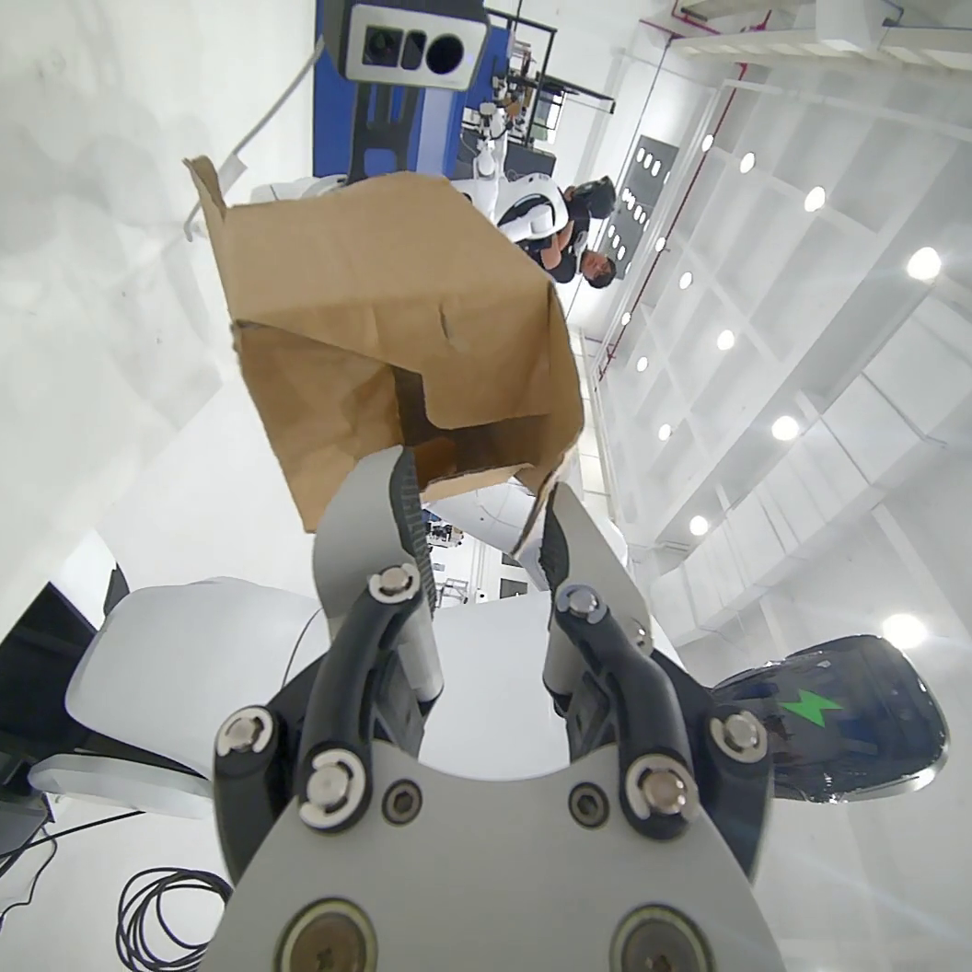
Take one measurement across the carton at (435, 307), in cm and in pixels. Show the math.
Real span ≈ 8.2 cm
Opposite edges: (238, 360), (548, 277)
Span in pixels = √((548 − 238)² + (360 − 277)²) = 321 px
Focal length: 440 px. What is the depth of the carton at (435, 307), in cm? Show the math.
Distance from the camera = focal length × real span / span in pixels = 440 × 8.2 / 321 = 11.2 cm
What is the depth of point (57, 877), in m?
1.208
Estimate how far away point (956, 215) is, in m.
3.059
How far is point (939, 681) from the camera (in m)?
3.308
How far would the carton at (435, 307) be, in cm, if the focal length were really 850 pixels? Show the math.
Distance from the camera = focal length × real span / span in pixels = 850 × 8.2 / 321 = 21.7 cm
